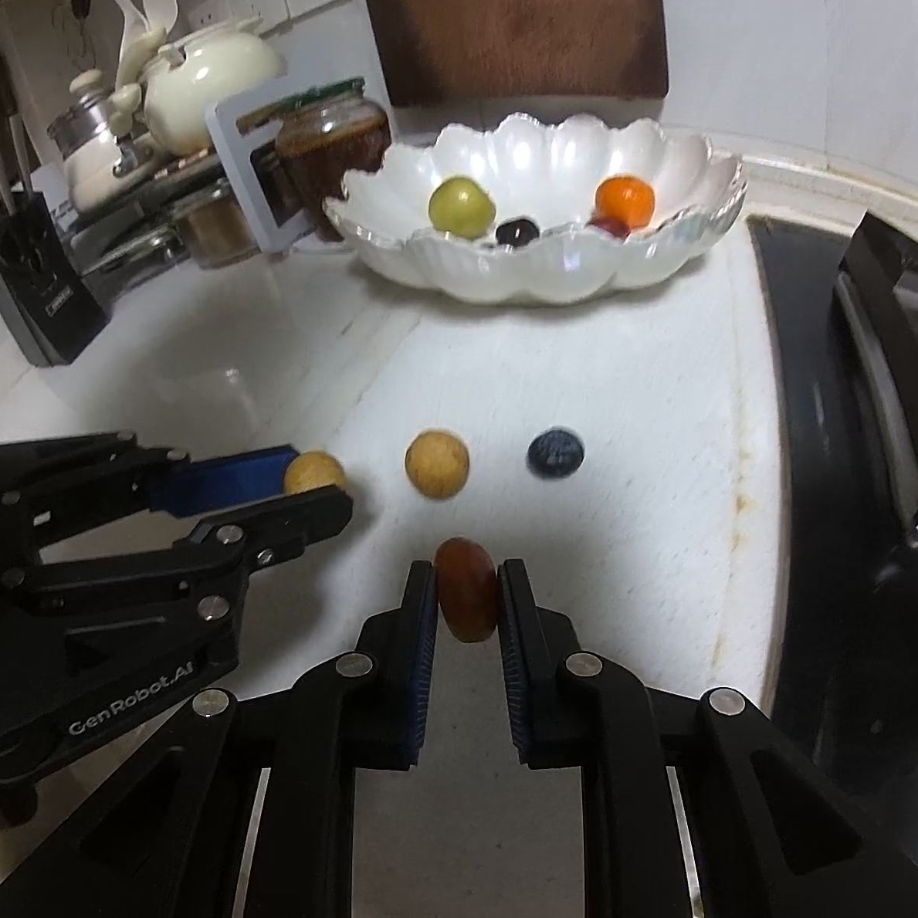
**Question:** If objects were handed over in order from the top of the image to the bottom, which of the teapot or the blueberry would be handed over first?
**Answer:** The teapot.

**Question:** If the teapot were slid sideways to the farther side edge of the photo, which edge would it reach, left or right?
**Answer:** Right.

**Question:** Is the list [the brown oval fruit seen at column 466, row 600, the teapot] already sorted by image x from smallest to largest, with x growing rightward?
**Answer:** No.

